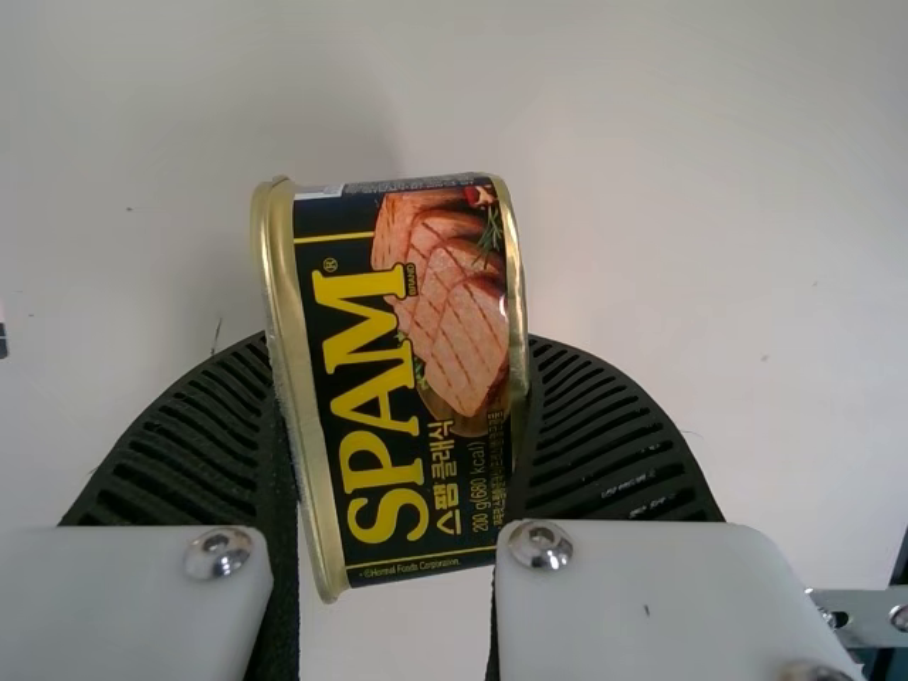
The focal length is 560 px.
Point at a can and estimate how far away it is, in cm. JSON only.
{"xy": [392, 280], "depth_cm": 10.2}
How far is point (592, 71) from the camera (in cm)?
17.2
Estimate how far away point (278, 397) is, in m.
0.105
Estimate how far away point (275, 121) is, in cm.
16.9
